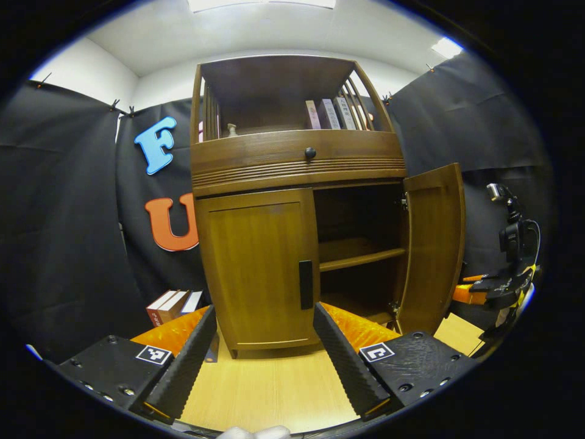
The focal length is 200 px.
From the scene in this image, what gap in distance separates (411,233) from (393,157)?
0.762ft

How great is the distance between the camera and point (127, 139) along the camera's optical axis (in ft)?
2.239

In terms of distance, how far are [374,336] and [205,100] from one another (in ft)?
2.361

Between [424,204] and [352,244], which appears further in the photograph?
[352,244]

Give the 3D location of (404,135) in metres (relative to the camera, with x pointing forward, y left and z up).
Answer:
(1.032, -0.769, 0.621)

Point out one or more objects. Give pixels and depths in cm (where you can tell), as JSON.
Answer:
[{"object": "black handle", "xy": [306, 284], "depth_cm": 42.9}, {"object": "wooden shoe cabinet", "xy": [300, 164], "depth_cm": 42.2}, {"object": "light wooden floor", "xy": [270, 385]}, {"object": "inner shelf", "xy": [361, 256], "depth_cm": 48.9}]

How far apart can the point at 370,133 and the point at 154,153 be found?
94.4 centimetres

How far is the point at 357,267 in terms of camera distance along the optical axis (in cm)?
79.4

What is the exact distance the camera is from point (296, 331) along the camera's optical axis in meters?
0.456

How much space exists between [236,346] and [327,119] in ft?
3.016

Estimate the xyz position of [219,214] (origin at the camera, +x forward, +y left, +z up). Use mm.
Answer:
(404, 159, 13)

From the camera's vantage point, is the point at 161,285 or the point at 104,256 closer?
the point at 104,256

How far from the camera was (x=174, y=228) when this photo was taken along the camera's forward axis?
0.787 metres

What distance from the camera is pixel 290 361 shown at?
46.7cm

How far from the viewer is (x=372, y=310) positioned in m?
0.587

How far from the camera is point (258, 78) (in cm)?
53.9

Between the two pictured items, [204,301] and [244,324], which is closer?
[244,324]

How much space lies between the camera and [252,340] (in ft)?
1.471
